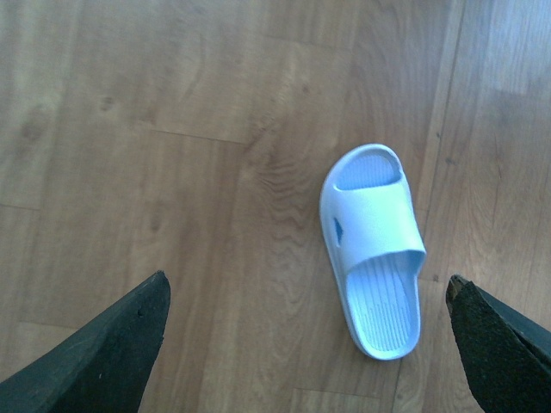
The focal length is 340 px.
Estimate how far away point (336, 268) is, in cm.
38.8
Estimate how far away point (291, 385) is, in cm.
40.3
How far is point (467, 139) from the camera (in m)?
0.415
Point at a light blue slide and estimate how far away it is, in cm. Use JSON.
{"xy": [375, 249], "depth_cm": 34.1}
